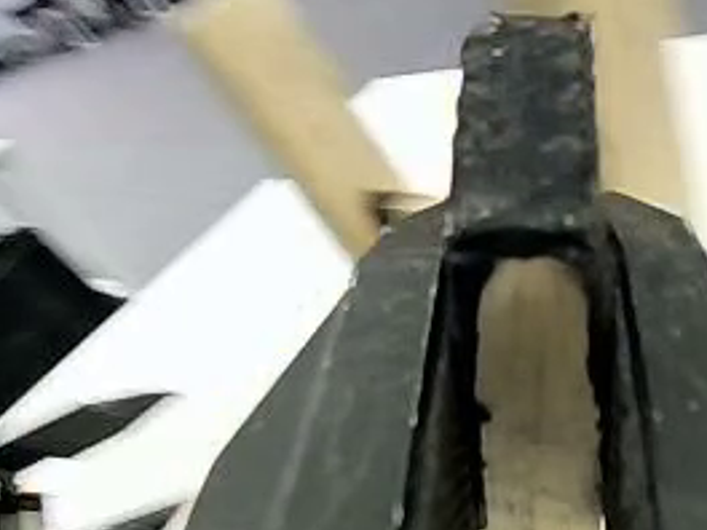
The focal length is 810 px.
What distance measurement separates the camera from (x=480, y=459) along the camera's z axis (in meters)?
0.079

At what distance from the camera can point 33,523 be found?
391 millimetres

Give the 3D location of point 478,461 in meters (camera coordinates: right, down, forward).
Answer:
(0.012, 0.019, 0.079)

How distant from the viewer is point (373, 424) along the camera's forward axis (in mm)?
64

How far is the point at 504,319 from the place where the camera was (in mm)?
71

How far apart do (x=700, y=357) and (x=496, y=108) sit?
31 millimetres

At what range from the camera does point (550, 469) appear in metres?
0.078

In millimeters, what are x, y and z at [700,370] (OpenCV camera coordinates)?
(28, 9, 63)

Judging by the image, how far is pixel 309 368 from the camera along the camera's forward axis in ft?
0.239

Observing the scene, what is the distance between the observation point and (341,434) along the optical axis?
0.064m

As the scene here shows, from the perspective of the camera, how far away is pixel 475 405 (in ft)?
0.249

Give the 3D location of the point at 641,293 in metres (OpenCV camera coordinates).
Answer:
(0.026, 0.003, 0.071)

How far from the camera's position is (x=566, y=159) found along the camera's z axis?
0.072 meters
